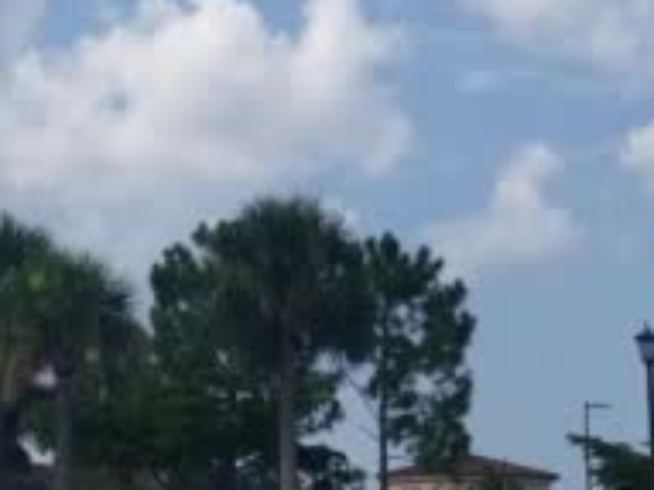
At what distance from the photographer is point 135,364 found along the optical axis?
125 feet

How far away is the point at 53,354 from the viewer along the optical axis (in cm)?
3666

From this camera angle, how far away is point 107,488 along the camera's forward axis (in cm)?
7120

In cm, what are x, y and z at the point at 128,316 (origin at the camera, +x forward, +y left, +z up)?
(3774, 406, -148)

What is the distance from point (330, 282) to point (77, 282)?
5123mm

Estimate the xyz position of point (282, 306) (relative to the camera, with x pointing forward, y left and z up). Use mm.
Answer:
(36921, 899, -1221)

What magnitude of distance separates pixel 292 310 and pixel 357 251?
9.76ft

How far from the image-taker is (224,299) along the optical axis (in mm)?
37619

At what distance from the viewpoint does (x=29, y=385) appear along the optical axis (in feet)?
124

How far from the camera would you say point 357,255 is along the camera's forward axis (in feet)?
129

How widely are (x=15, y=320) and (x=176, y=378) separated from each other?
2248 centimetres

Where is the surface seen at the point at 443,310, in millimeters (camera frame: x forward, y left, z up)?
(55819, -3418, -1917)

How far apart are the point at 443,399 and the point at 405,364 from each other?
1968 mm

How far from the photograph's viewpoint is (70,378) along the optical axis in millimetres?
35944

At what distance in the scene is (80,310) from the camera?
3668 centimetres

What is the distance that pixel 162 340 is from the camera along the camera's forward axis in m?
58.9
